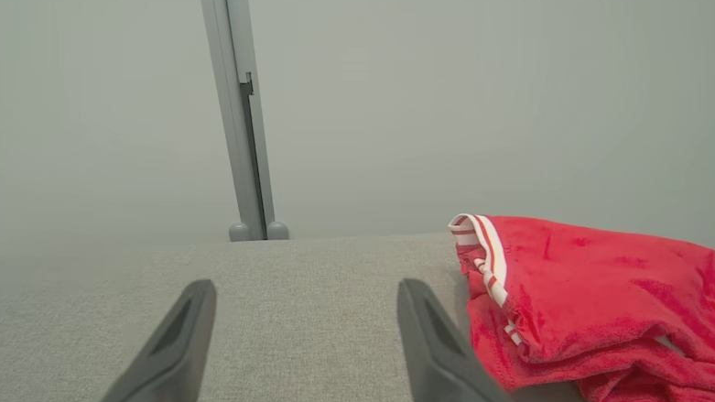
Quick one: depth of the point at 462,22, in meters? Roughly is fine. Just the number. Answer: 0.71
Can you tell how far the point at 153,123 is from the camera, in meters? Roughly is fine. Just the number. Answer: 0.75
What's the camera depth reading for the point at 31,230, in meters? Roughly is fine. Just the number. Answer: 0.81
What distance separates the point at 691,67 from the camera, in meters? Roughly is fine. Just the number. Answer: 0.75
Estimate the real-world distance between the point at 31,230 and the point at 113,88. Measure in meters. Roughly is fine. Just the number. Answer: 0.35
Would you say the point at 15,208 lies more than 0.4 meters from where the camera is? True or false? Answer: True
